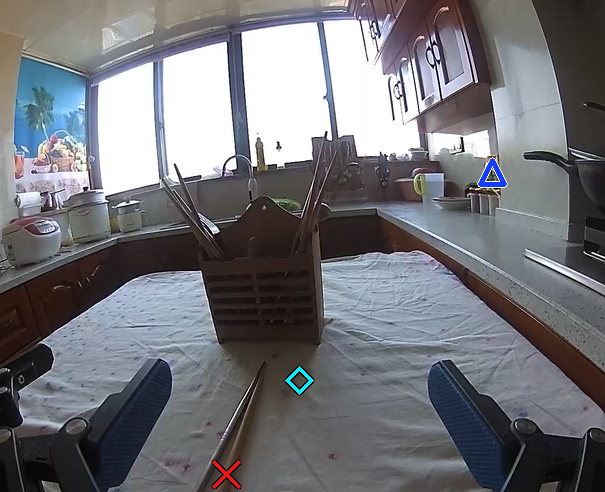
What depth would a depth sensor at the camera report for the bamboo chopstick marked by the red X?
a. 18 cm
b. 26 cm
a. 18 cm
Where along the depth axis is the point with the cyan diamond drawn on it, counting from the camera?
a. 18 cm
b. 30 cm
b. 30 cm
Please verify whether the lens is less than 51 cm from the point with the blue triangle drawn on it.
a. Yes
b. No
b. No
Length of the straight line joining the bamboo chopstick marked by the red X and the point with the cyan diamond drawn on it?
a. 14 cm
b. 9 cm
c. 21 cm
a. 14 cm
